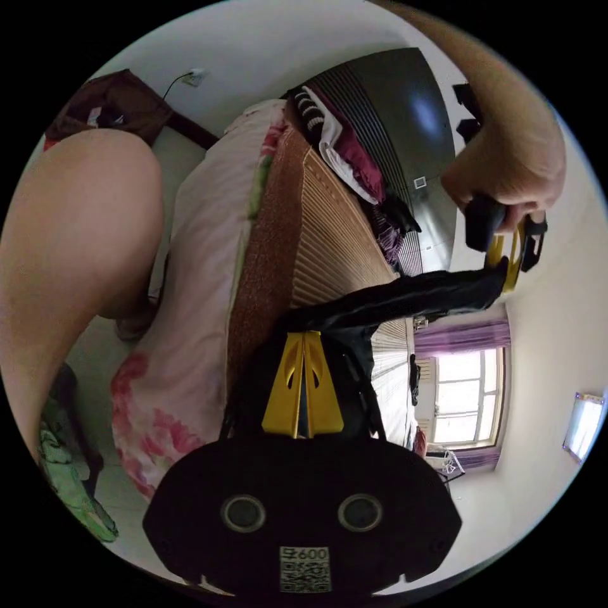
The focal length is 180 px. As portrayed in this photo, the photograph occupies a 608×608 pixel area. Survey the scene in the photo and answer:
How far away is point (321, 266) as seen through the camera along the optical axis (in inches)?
13.23

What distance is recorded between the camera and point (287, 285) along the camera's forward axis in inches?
9.99

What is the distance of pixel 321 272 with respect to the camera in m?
0.331

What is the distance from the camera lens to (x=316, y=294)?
311mm

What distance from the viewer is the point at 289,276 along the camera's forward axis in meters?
0.259
